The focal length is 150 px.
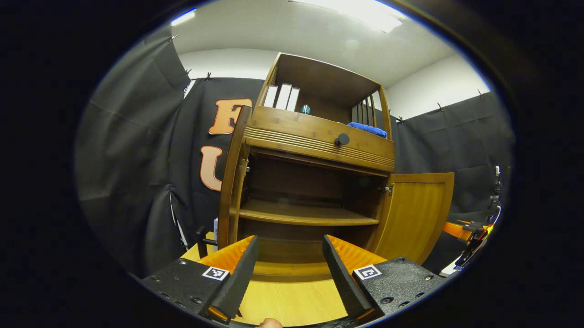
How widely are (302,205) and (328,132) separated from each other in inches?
17.90

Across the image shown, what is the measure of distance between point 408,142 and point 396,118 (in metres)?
0.311

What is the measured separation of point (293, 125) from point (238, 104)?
0.716 meters

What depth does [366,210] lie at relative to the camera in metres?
0.584

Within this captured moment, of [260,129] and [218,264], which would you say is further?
[260,129]

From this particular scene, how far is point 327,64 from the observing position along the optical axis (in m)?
0.561

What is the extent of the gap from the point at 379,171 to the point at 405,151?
0.876 metres

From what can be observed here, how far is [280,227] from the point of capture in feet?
2.490

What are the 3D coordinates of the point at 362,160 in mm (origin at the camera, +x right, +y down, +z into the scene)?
(246, -24, 463)

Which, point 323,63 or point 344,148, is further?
point 323,63

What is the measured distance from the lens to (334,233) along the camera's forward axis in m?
0.804

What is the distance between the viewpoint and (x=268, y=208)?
54.9 centimetres

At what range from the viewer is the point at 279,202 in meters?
0.749

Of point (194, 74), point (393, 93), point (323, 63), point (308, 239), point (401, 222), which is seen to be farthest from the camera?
point (393, 93)

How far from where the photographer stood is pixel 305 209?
0.637 meters

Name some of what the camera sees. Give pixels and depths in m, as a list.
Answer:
- bare shelf (305,214): 0.540 m
- wooden shoe cabinet (319,136): 0.450 m
- round black knob (341,140): 0.419 m
- blue cloth (367,129): 0.517 m

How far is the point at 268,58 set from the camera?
41.93 inches

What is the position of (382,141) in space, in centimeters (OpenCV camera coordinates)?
(36.3, -11.3, 48.9)
